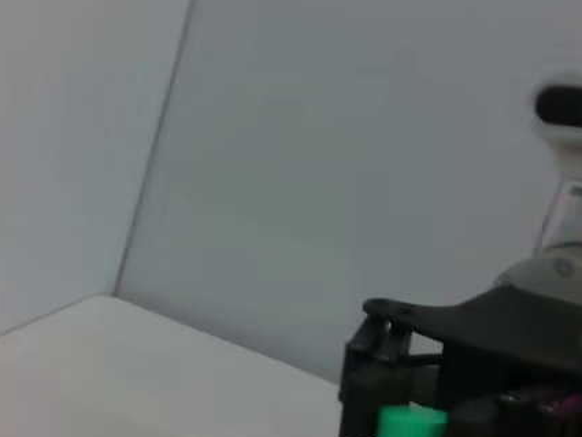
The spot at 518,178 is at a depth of 778 mm.
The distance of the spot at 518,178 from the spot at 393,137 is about 119 mm.
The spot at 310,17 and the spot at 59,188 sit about 290 mm from each other.
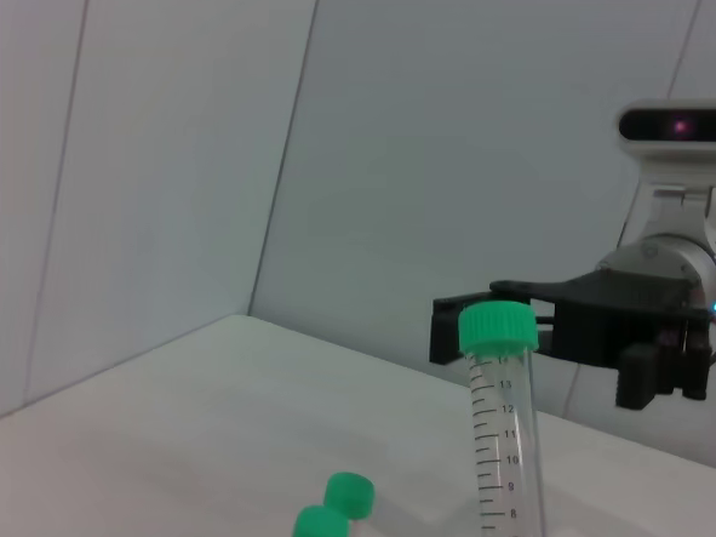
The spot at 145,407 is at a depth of 587 mm.
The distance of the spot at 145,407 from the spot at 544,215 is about 452 mm.
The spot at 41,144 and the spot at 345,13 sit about 442 mm from each other.
